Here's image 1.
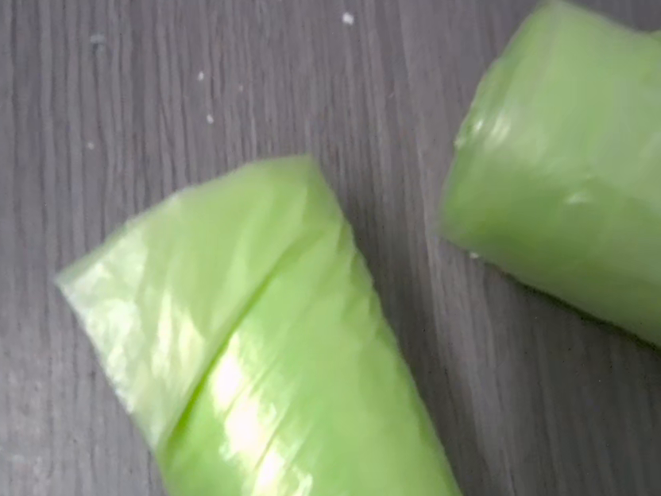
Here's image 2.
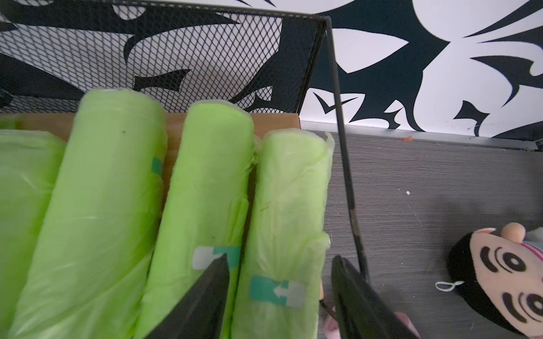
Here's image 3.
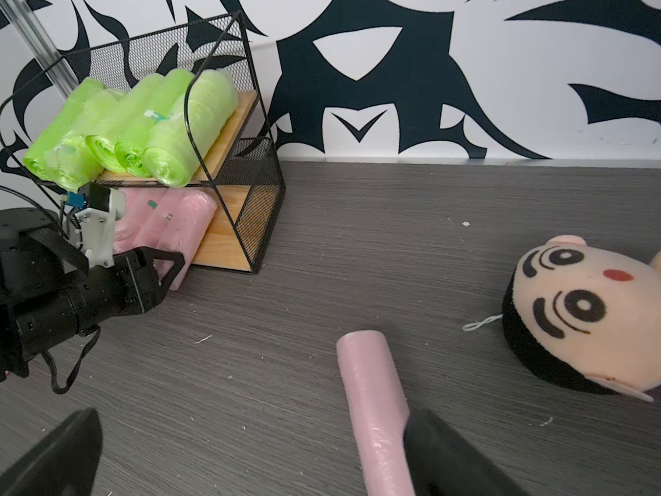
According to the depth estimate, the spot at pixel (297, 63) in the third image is 49 cm from the camera.
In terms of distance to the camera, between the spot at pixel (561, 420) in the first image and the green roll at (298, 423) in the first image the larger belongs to the spot at pixel (561, 420) in the first image.
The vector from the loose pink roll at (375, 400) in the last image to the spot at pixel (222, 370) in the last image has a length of 18 cm.
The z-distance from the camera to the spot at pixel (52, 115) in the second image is 15 cm.
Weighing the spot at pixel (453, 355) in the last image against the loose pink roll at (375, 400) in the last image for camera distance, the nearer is the loose pink roll at (375, 400) in the last image.
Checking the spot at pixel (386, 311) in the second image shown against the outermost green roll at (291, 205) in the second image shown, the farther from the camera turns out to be the outermost green roll at (291, 205) in the second image shown.
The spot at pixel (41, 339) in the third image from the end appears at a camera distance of 13 cm.
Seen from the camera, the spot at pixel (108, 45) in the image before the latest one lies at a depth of 25 cm.
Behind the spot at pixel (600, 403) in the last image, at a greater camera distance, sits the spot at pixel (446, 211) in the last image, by 14 cm.
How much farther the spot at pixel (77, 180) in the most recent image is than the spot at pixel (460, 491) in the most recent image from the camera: 24 cm.
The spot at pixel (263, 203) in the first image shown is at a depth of 9 cm.
